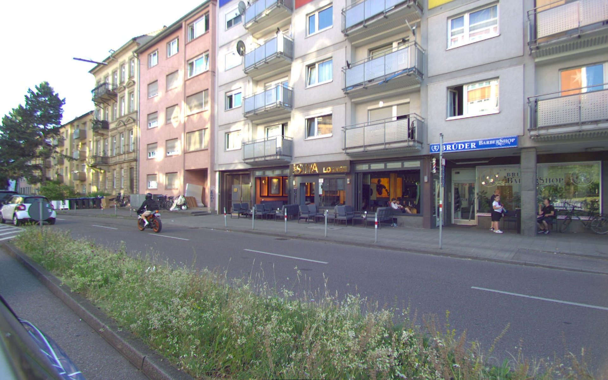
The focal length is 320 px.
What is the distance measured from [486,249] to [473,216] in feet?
26.5

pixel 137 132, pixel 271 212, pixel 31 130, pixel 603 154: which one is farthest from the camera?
pixel 31 130

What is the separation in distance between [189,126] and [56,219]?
11650mm

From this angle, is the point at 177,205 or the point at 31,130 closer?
the point at 177,205

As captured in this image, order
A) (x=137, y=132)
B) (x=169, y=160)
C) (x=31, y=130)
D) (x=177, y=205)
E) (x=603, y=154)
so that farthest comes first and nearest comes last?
(x=31, y=130) > (x=137, y=132) > (x=169, y=160) > (x=177, y=205) > (x=603, y=154)

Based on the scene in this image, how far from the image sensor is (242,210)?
20379 mm

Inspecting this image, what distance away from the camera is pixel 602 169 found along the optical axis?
12950mm

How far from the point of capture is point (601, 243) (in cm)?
953

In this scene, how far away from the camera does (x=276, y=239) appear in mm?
12220

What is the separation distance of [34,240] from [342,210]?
37.1 feet

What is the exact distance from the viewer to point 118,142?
34786 millimetres

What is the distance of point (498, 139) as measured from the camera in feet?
37.7

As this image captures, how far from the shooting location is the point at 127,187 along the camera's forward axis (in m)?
33.3

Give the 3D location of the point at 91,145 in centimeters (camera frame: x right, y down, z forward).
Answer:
(-2691, -549, 4093)

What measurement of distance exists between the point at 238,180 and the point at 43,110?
110 ft

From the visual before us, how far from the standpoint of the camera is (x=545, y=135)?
411 inches

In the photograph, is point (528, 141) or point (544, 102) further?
point (528, 141)

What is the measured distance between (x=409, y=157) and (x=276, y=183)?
417 inches

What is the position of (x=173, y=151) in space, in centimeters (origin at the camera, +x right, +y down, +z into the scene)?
(-1106, -322, 2776)

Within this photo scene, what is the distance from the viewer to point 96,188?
40061 millimetres

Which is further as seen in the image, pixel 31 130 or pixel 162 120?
pixel 31 130

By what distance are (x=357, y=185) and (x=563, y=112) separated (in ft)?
27.3

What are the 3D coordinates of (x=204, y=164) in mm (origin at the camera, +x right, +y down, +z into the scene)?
(-7127, -1755, 23696)
